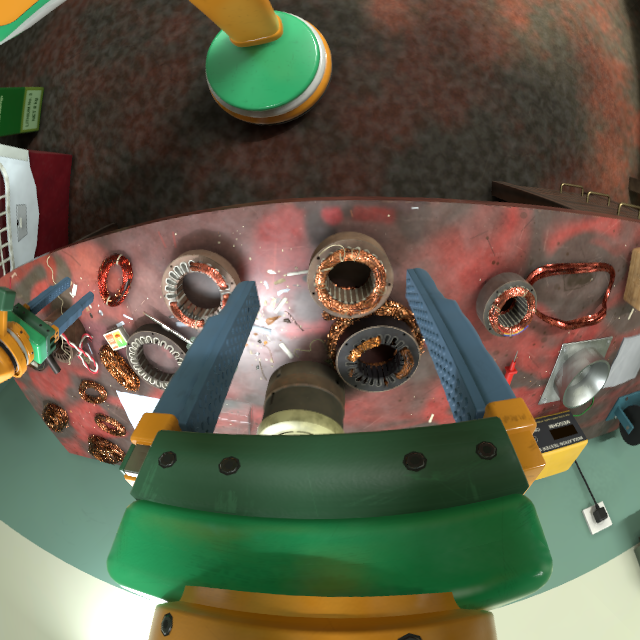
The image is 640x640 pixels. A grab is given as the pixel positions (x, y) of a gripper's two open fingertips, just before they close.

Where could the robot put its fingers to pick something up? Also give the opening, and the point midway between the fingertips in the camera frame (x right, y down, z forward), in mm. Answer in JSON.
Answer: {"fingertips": [[97, 263], [132, 295]], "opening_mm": 90, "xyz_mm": [-359, -71, 461]}

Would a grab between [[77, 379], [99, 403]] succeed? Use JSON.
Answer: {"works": true}

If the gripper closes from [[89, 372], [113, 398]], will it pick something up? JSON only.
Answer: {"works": false, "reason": "slips"}

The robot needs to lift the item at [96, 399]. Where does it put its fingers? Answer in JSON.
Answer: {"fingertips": [[82, 376], [102, 403]]}

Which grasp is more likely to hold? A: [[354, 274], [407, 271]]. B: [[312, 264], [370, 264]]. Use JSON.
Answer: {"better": "A", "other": "too_narrow"}

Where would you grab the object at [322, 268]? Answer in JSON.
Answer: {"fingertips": [[363, 274], [399, 270]]}

